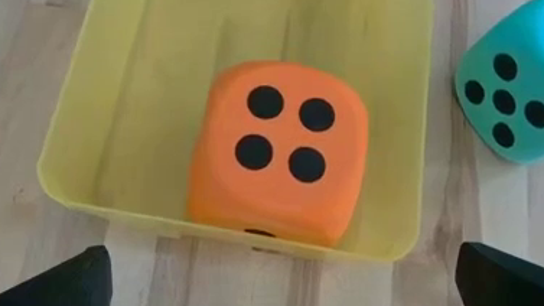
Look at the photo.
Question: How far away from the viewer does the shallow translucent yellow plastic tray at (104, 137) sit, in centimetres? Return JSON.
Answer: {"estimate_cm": 29.2}

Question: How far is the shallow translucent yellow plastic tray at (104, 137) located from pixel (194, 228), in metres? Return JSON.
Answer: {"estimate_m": 0.100}

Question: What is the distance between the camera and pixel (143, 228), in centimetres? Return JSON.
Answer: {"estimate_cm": 28.0}

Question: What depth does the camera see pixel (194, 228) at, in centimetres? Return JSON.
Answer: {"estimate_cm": 23.3}

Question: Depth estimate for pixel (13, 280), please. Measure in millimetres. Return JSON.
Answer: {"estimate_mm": 260}

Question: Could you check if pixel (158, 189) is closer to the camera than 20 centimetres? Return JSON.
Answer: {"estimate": false}

